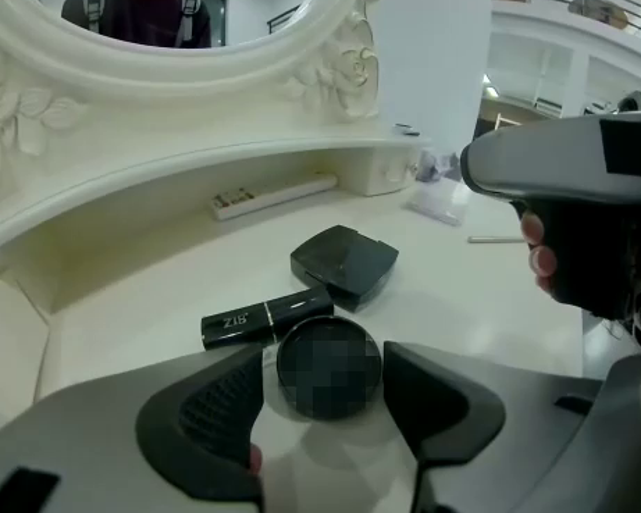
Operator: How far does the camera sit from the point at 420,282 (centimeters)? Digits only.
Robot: 16.6
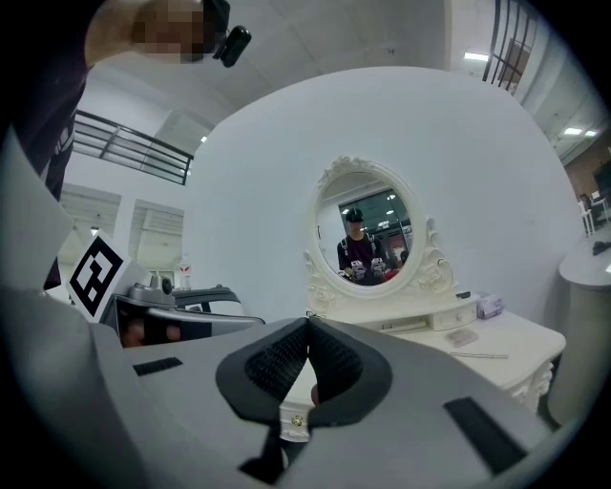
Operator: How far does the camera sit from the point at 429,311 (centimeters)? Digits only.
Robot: 38.1
